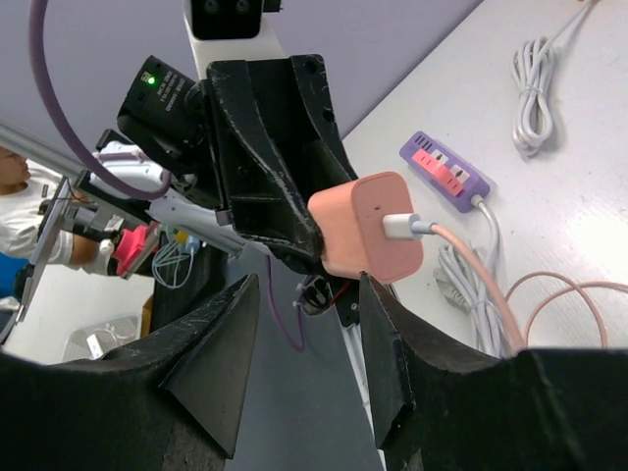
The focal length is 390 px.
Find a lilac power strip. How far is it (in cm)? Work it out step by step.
Position in the image: (474, 185)
Opposite edges: (432, 185), (458, 156)
Size in the image = √((458 - 432)² + (185 - 156)²) = 39 px
Actual size ≈ 5.2 cm
Distance from the camera = focal length · actual size / size in the image = 390 · 5.2 / 39 = 52.0 cm
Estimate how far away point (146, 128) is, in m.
0.285
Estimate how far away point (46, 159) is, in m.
0.654
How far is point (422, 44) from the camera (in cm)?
71.2
